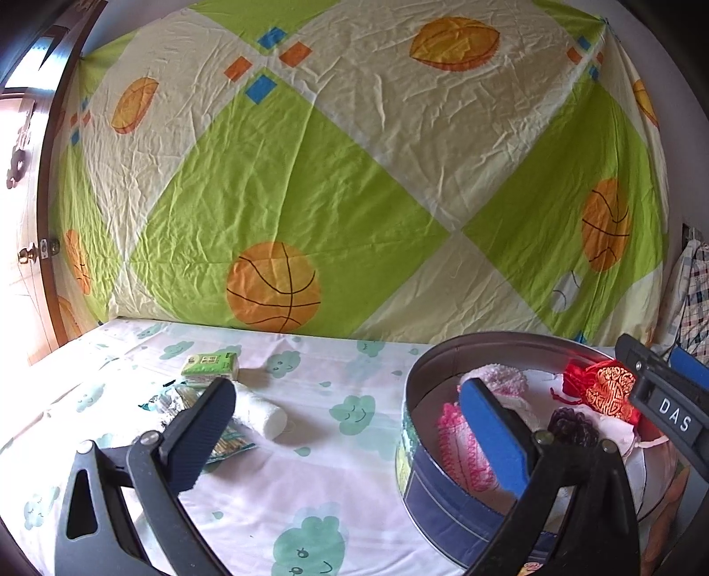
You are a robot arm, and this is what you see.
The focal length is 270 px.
dist the spot at (546, 148) to the spot at (180, 120)?
1: 13.7 in
2: 34.9 in
3: 21.9 in
3
i need the depth for the spot at (178, 337)
1: 11.0 in
2: 16.3 in
2
Estimate depth: the spot at (546, 148).
1: 5.0 in
2: 20.9 in
3: 10.2 in
3
How far is the spot at (419, 527) from me, looking through this camera?
1: 2.4 in
2: 5.1 in
3: 24.0 in
4: 11.1 in
2
Distance between the spot at (224, 356) and the spot at (178, 337) please
1: 7.1 in
2: 3.0 in
3: 4.6 in
1
